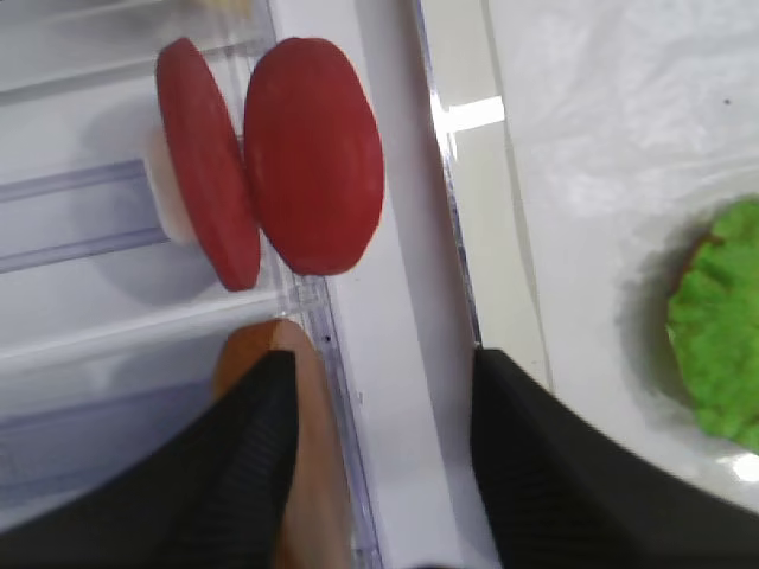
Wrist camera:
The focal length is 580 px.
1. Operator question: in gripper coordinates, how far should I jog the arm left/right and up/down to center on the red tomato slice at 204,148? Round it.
Move the gripper 5 cm left and 4 cm up.
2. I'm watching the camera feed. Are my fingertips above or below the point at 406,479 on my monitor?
In the photo, the fingertips are above the point at 406,479.
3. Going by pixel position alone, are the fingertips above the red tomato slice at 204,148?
No.
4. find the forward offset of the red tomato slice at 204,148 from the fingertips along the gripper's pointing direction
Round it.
Around 7 cm to go.
